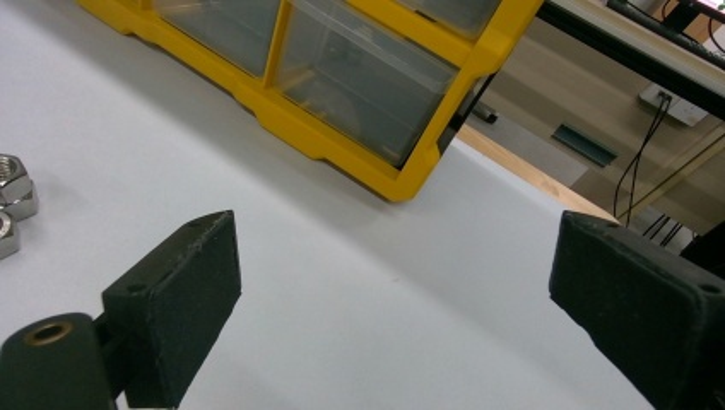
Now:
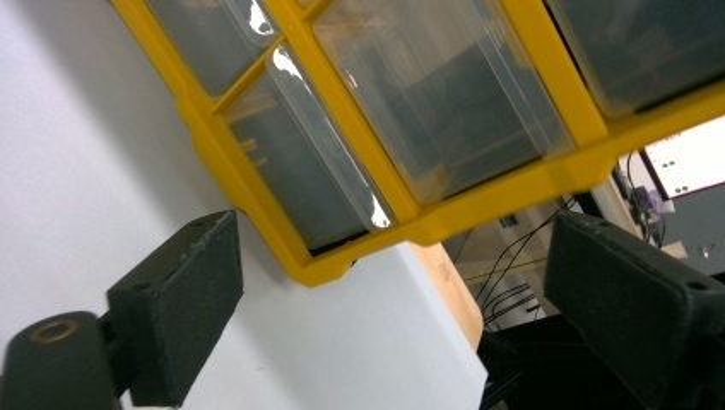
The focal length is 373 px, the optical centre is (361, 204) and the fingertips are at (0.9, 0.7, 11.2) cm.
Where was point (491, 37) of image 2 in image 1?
out of view
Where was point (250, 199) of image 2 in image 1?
[331, 144]
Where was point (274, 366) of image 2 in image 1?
[408, 278]
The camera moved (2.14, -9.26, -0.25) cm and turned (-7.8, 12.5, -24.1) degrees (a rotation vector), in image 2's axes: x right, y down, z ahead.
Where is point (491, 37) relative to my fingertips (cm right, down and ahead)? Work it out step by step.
Same point in image 1: out of view, so can't triangulate
Depth by eye ~ 14.9 cm
Right of the camera = (x - centre x) * depth / focal length = (491 - 361) * 14.9 / 373 = 5.2 cm
Down from the camera = (y - centre y) * depth / focal length = (37 - 204) * 14.9 / 373 = -6.7 cm
Offset = (right, down, depth) - fingertips = (5.2, -6.7, 14.9) - (0.9, 0.7, 11.2) = (4.3, -7.4, 3.7) cm
Would the fingertips close on that exact spot? no
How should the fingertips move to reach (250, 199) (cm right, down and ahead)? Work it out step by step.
Same point in image 1: (331, 144)
Lens distortion: small
Without the rotation = (331, 144) rotated by (7.8, -12.5, 24.1) degrees = (287, 63)
Disparity in y = 63 - 199 = -136 px
Pixels from centre = 63 - 204 = -141 px
Depth = (focal length * move down - pixels from centre * move ahead) / disparity = (373 * (-9.26) - (-141) * (-0.25)) / (-136) = (-3453.98 - 35.25) / (-136) = -3489.23 / (-136) = 25.7 cm
Right of the camera = (x - centre x) * depth / focal length = (250 - 361) * 25.7 / 373 = -7.6 cm
Down from the camera = (y - centre y) * depth / focal length = (199 - 204) * 25.7 / 373 = -0.3 cm
Offset = (right, down, depth) - fingertips = (-7.6, -0.3, 25.7) - (0.9, 0.7, 11.2) = (-8.5, -1.0, 14.5) cm
Would the fingertips close on that exact spot? no
